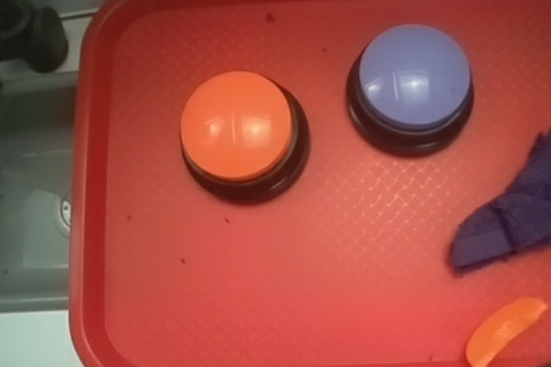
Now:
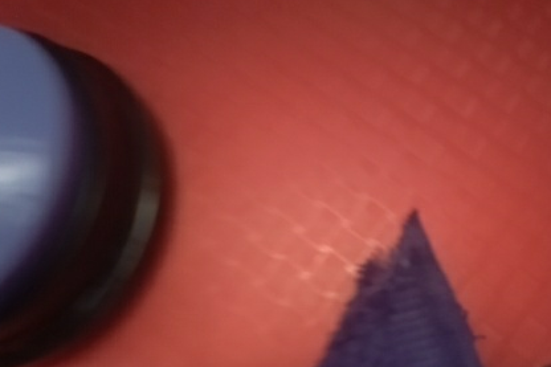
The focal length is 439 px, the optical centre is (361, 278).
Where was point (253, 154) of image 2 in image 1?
[499, 93]
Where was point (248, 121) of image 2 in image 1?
[497, 81]
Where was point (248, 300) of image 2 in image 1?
[497, 143]
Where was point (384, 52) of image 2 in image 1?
[546, 62]
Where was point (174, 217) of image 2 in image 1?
[471, 112]
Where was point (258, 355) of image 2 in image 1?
[500, 162]
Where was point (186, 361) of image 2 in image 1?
[475, 161]
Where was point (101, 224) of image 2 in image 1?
[462, 108]
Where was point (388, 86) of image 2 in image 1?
[547, 75]
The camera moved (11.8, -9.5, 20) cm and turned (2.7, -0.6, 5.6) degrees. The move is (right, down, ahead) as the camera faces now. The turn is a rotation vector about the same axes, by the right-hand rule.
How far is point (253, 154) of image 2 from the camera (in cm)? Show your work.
Match in image 1: (499, 93)
Lens distortion: small
With the camera's turn undone = (499, 93) rotated by (-2.7, 0.6, -5.6) degrees = (484, 104)
Parallax in x = 484 − 253 = 231 px
Pixels from centre = 484 − 361 = 123 px
Depth = (focal length × move right − pixels from centre × move ahead) / parallax = (439 × 11.8 − 123 × 20) / 231 = (5180.2 − 2460) / 231 = 2720.2 / 231 = 11.8 cm
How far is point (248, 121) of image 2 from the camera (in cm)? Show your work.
Match in image 1: (497, 81)
Lens distortion: small
With the camera's turn undone = (497, 81) rotated by (-2.7, 0.6, -5.6) degrees = (481, 93)
Parallax in x = 481 − 248 = 233 px
Pixels from centre = 481 − 361 = 120 px
Depth = (focal length × move right − pixels from centre × move ahead) / parallax = (439 × 11.8 − 120 × 20) / 233 = (5180.2 − 2400) / 233 = 2780.2 / 233 = 11.9 cm
